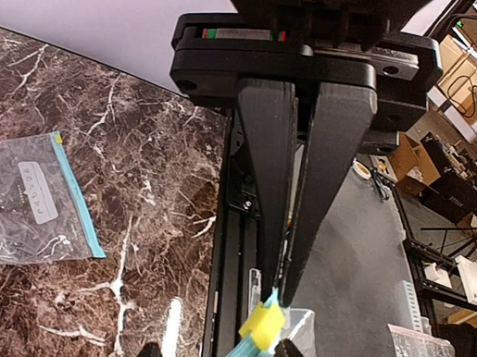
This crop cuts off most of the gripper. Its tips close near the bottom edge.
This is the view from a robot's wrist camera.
By how much should the gripper move forward to bring its tips level with the bag at (35, 220)? Answer in a sentence.
It's 0.22 meters.
left or right of the gripper, the bag at (35, 220)? Tell me briefly.
Should be left.
